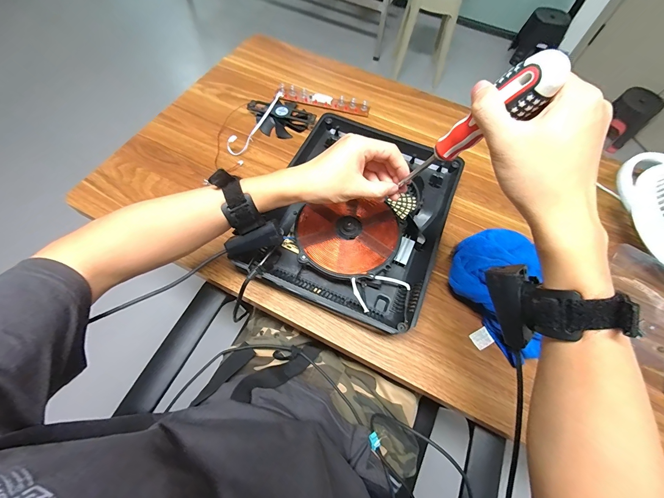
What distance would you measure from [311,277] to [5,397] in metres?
0.33

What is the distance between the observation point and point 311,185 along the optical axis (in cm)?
35.3

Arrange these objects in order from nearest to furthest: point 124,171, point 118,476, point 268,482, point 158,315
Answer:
point 118,476
point 268,482
point 124,171
point 158,315

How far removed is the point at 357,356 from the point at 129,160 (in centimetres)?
55.3

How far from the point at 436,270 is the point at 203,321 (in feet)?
1.33

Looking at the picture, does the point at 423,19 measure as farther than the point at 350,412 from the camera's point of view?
Yes

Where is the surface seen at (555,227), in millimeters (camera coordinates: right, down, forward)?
(160, -16, 217)

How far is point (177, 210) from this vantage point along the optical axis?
1.067 feet

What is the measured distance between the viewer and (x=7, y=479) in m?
0.19

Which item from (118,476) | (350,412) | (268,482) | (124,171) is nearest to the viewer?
(118,476)

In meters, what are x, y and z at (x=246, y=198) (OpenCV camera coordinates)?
(-0.096, -0.057, 0.341)

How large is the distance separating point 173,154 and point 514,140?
0.58 meters

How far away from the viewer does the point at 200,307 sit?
0.53 meters

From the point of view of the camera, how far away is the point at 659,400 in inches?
17.51

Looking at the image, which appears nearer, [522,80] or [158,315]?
[522,80]

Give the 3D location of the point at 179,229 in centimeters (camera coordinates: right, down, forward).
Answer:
(-16.4, -2.1, 32.5)

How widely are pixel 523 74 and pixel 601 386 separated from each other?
22.1 centimetres

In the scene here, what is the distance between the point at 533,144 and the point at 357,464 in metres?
0.46

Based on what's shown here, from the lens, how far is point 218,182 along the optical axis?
33.1 cm

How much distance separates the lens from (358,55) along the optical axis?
2.09 m

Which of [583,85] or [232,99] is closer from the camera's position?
[583,85]

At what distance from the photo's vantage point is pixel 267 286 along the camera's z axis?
47.1cm

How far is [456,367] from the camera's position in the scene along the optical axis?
0.43m
